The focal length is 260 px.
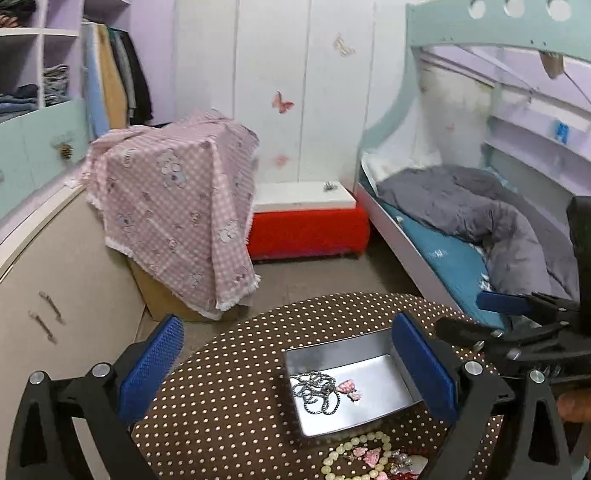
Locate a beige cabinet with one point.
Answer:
[52, 285]

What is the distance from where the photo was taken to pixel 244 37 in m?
1.080

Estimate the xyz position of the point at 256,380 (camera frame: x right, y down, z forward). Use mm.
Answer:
(-44, 161, 270)

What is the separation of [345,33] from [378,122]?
1.947 feet

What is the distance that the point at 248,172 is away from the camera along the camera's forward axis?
1252mm

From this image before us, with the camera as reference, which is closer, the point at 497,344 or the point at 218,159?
the point at 497,344

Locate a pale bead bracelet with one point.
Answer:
[352, 451]

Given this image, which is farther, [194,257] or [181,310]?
[181,310]

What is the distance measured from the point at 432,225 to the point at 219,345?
3.621 ft

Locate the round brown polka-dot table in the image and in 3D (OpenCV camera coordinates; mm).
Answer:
(222, 425), at (-75, 195, 217)

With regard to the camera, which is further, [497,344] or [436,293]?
[436,293]

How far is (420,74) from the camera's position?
1301 millimetres

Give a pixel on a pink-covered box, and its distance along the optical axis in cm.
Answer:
(175, 199), 79.2 cm

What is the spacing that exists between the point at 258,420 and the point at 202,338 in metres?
0.927

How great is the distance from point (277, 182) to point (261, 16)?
1017 millimetres

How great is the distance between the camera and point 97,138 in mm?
728

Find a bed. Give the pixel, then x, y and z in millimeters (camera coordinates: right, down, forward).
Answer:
(478, 234), at (824, -28, 979)

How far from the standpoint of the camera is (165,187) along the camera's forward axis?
2.520 ft

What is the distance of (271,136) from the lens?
1434 mm

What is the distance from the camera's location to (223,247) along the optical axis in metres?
0.826

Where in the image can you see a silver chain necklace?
[315, 393]

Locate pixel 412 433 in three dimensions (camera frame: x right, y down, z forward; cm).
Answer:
(12.9, 21.0, 20.8)

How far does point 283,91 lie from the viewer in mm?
1298
